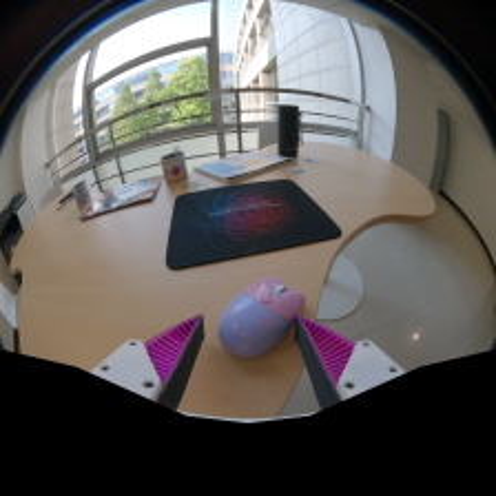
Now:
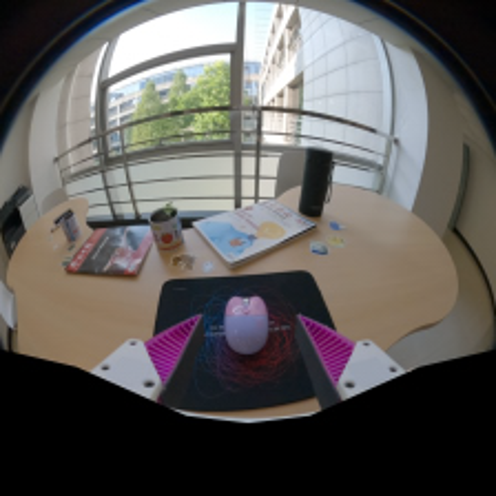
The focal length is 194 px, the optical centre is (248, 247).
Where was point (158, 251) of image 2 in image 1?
[167, 185]
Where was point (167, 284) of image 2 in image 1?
[179, 197]
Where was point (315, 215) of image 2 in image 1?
[292, 155]
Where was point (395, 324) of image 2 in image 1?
[371, 207]
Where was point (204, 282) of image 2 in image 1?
[209, 190]
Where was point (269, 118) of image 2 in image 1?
[246, 99]
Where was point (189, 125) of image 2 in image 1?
[171, 114]
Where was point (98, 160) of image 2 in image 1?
[87, 158]
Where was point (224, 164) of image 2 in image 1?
[208, 144]
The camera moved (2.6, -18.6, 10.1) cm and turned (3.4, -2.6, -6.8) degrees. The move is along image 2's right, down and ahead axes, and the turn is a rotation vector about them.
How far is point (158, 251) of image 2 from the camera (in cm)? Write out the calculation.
Same point in image 1: (167, 185)
Lens distortion: too large to triangulate
Depth by eye ≈ 43.6 cm
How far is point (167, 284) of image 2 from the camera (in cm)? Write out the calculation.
Same point in image 1: (179, 197)
Lens distortion: too large to triangulate
Depth by eye ≈ 35.3 cm
